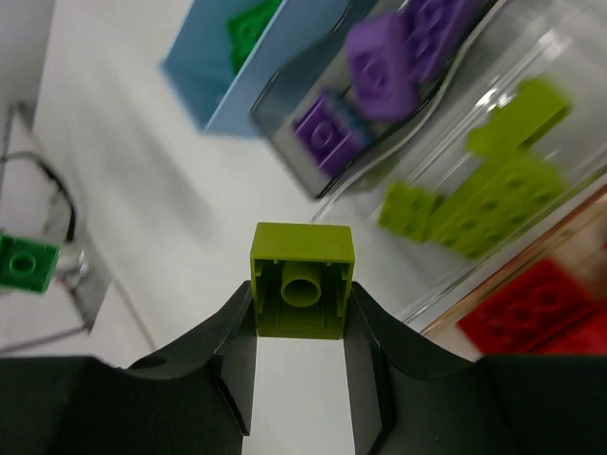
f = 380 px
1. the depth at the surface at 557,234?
204mm or so.
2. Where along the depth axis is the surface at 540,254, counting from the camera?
I'd say 198mm.
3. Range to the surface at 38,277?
235mm, roughly.
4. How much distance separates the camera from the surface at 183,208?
408mm.
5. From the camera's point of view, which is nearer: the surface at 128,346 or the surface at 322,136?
The nearer one is the surface at 322,136.
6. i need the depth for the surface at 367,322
That's 97mm.
